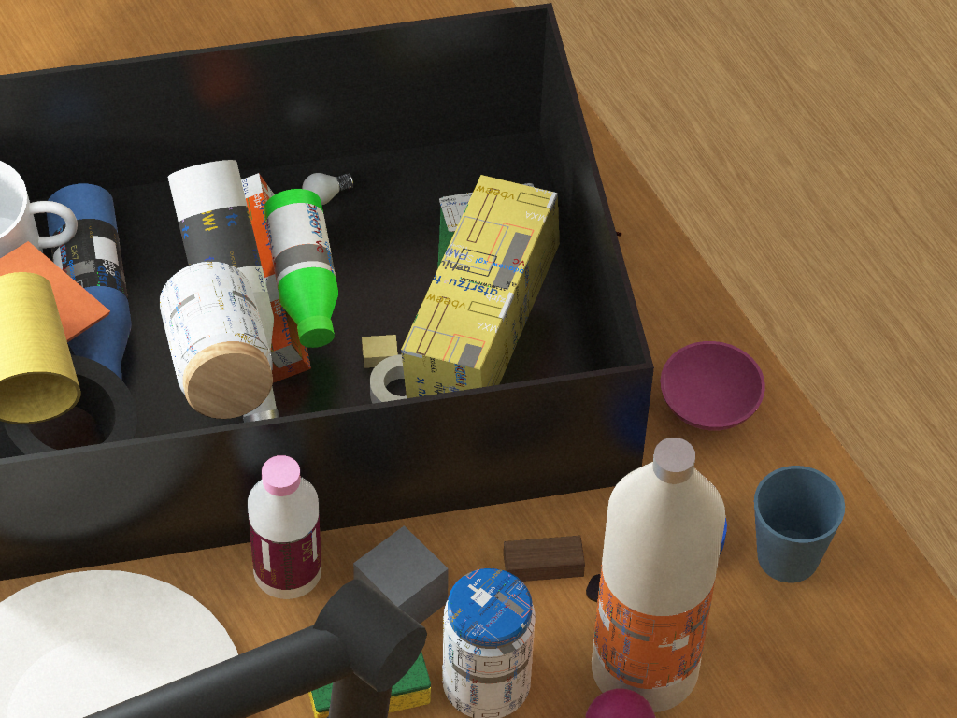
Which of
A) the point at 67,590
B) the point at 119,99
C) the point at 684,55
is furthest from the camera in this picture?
the point at 684,55

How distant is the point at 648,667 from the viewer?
217.9 cm

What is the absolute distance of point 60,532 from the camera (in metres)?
2.257

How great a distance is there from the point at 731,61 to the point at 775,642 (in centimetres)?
144.7

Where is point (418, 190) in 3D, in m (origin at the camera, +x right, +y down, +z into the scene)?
(-0.055, -0.154, 2.543)

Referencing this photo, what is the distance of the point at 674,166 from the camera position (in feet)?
11.423

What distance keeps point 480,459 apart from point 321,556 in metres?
0.158

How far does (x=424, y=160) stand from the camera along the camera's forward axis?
2563 millimetres

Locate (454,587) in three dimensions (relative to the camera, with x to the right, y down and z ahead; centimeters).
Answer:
(-1.8, 17.7, 215.4)

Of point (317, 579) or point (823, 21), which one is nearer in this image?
point (317, 579)

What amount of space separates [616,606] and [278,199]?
51.4 centimetres

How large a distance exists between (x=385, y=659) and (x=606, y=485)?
0.554m

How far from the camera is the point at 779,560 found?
89.70 inches

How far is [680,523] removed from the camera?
203.5 cm

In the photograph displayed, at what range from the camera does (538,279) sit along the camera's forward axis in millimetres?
2397

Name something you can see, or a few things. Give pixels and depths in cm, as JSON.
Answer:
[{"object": "block", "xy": [406, 574], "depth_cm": 224.6}, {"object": "jar", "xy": [488, 643], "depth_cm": 213.2}]

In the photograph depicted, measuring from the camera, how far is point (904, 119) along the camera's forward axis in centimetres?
353.5

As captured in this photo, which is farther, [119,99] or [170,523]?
[119,99]
